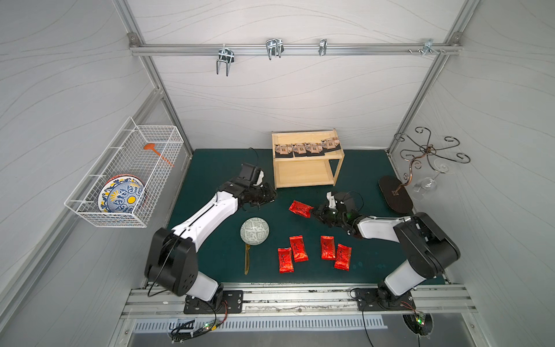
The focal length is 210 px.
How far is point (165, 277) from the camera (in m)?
0.43
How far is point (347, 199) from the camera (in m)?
0.73
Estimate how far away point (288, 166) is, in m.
1.15
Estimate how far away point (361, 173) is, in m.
1.12
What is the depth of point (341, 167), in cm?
96.7
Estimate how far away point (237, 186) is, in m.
0.65
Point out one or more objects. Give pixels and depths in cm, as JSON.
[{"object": "copper glass holder stand", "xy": [396, 193], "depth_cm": 102.5}, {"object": "wooden two-tier shelf", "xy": [321, 171], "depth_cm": 112.4}]
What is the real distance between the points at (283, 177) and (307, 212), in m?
0.25
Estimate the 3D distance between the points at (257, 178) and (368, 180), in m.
0.64
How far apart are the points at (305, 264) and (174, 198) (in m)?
0.74
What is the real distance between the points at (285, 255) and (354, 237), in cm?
28.4
